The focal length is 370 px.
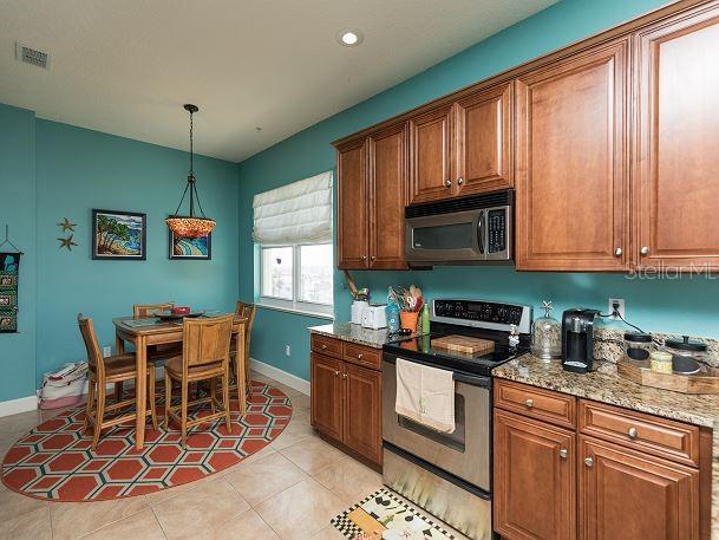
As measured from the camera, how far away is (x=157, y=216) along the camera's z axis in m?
4.51

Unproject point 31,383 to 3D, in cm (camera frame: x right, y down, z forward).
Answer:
(-322, 111, 357)

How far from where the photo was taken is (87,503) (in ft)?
7.11

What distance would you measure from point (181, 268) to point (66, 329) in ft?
4.39

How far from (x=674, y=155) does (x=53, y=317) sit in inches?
203

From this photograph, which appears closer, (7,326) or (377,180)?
(377,180)

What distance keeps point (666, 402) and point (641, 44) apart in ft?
4.77

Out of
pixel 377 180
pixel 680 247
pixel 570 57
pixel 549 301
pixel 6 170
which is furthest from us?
pixel 6 170

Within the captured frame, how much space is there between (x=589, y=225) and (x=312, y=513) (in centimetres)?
213

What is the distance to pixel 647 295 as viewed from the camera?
71.4 inches

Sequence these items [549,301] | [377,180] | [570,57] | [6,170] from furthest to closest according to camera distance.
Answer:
[6,170] → [377,180] → [549,301] → [570,57]

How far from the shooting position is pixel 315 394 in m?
2.92

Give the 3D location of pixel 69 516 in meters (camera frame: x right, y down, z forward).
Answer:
(-1.64, 1.40, 2.06)

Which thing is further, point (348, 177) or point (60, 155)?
point (60, 155)

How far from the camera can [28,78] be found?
294 centimetres

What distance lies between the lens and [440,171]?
2290 millimetres

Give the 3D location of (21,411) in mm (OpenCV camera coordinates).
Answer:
(-3259, 1367, 3514)

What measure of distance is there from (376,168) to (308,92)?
3.57 ft

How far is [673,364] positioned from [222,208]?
196 inches

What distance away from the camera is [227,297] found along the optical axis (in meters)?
5.18

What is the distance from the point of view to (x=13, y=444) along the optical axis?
2.87 metres

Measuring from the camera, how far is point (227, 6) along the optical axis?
6.95ft

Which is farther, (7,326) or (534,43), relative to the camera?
(7,326)
